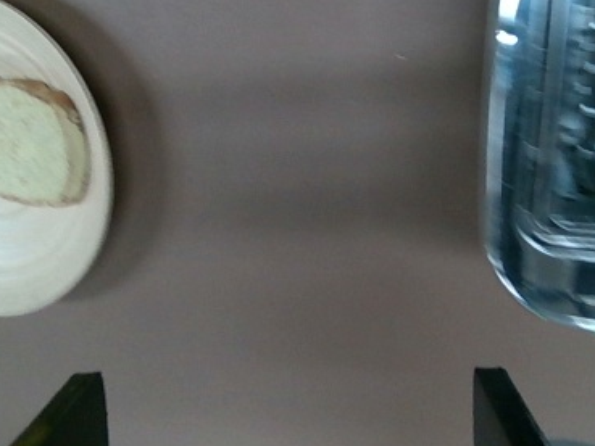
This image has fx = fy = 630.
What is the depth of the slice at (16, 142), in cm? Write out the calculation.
Physical span ~ 11.6 cm
Endpoints: (16, 79), (16, 202)
Span in pixels = 202 - 79 = 123 px
Depth = focal length * physical span / span in pixels = 630 * 11.6 / 123 = 59.4 cm
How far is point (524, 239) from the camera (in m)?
0.30
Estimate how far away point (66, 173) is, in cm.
54.6
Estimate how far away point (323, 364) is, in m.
0.56
